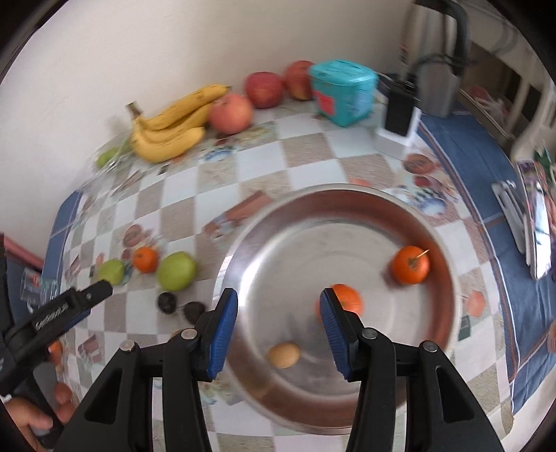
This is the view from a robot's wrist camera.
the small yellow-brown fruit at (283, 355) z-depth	6.6 in
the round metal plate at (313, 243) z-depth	8.7 in
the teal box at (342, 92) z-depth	8.9 in
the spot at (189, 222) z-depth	10.6 in
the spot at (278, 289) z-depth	8.3 in
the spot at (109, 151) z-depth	15.3 in
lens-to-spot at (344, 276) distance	7.9 in
